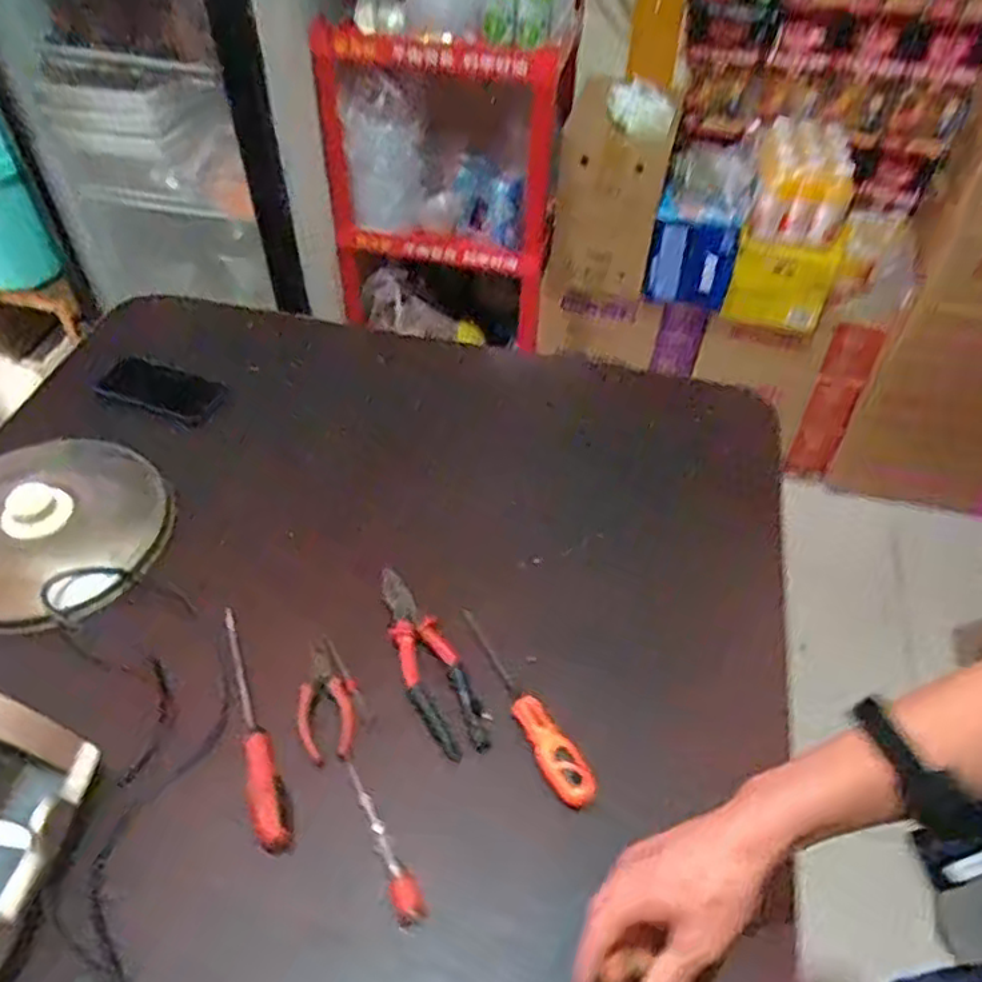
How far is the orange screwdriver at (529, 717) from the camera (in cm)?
74.4
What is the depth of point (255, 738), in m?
0.717
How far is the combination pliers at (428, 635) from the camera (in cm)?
77.8
